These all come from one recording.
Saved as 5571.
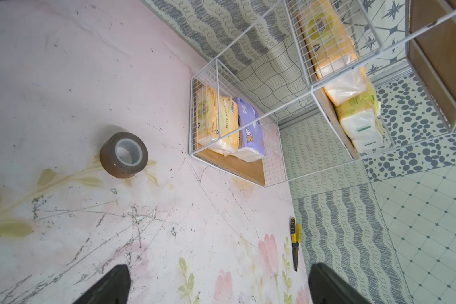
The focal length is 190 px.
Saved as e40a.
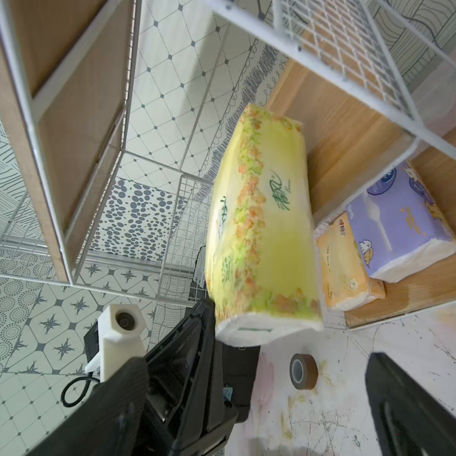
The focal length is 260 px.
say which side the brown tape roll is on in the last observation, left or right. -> right
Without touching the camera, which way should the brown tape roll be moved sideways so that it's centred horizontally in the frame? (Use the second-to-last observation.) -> right
